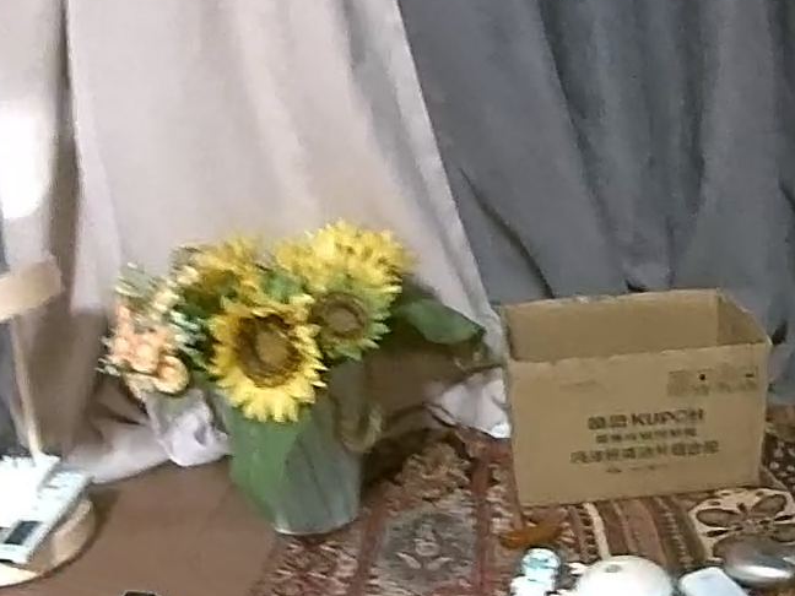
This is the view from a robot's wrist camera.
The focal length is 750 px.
If the image is split into two equal columns numbered 0 and 1 from the left, which holds the white remote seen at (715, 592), column 0 or column 1?
Answer: Column 1.
If this photo were rotated 180 degrees, which side would the white remote be on, right or left?
Answer: Left.
After flipping this image so left swaps with right, is the cardboard box seen at (639, 394) on the right or left?
Answer: Left.
